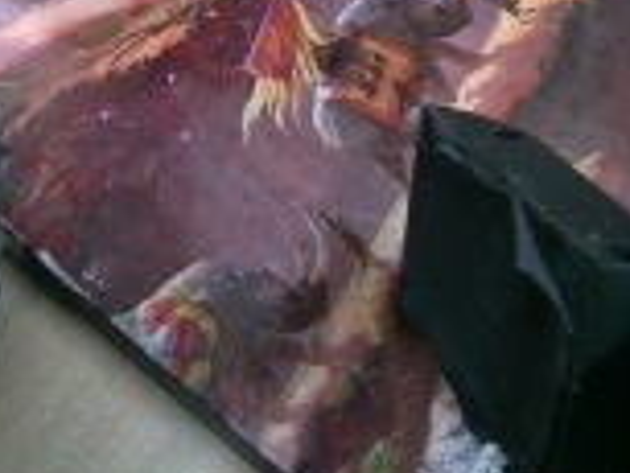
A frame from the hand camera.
Question: how far apart the surface at (516, 433) and the surface at (434, 224)
(Unit: inches) A rough figure will do. Just the number.
Answer: 1

Question: How far away does the surface at (84, 30) sit from the point where this was shot (inches)? A rough figure will do. Just the number.
Answer: 5

Question: How big is the depth gap between the surface at (162, 88) and the surface at (434, 224) (inches)? A rough figure will do. Just the number.
Answer: 1

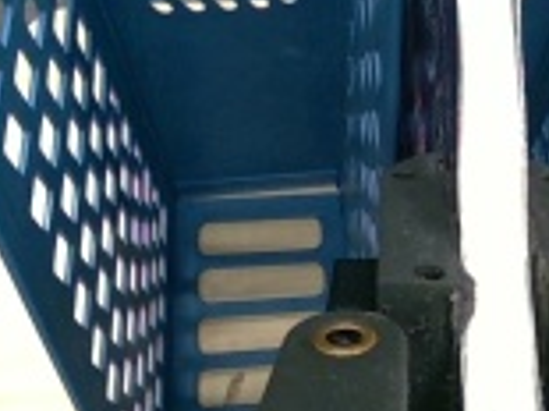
Question: how far apart the surface at (83, 395) and the surface at (61, 1)
(Unit: inches) A rough figure will do. Just the number.
Answer: 4

Question: How far away does the surface at (178, 239) sit from the point where this was shot (inches)? A rough figure will do. Just the number.
Answer: 15

Question: How big is the depth gap between the surface at (391, 125) and the surface at (433, 310) (inches)? A rough figure will do. Just the number.
Answer: 3

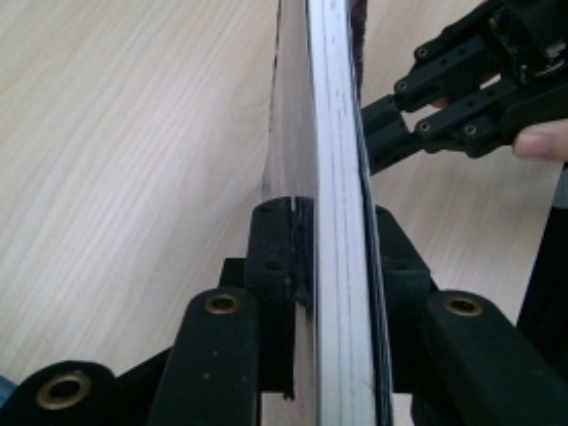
Question: how far apart the surface at (478, 252) and the surface at (445, 238)
(Unit: inches) A rough figure will do. Just the number.
Answer: 1

Question: How far away does the surface at (66, 207) sit from the point where this was shot (inches)? A rough figure will do. Just the number.
Answer: 13

